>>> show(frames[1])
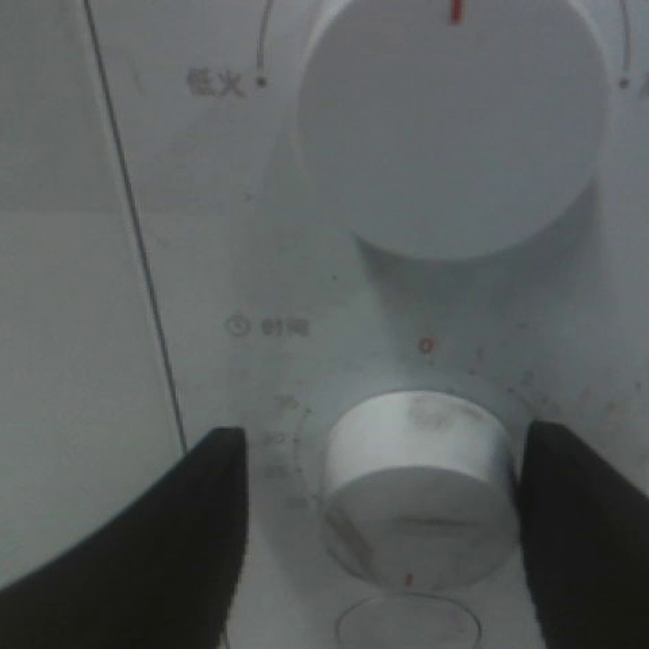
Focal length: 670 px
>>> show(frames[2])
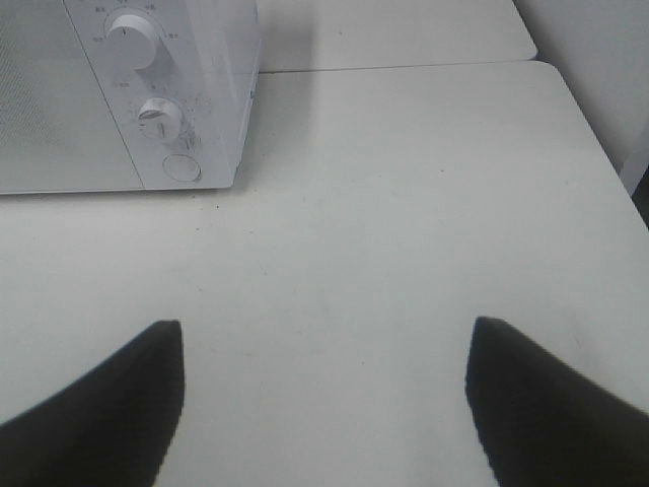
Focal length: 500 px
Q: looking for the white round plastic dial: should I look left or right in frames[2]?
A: left
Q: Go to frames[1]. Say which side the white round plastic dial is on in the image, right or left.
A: right
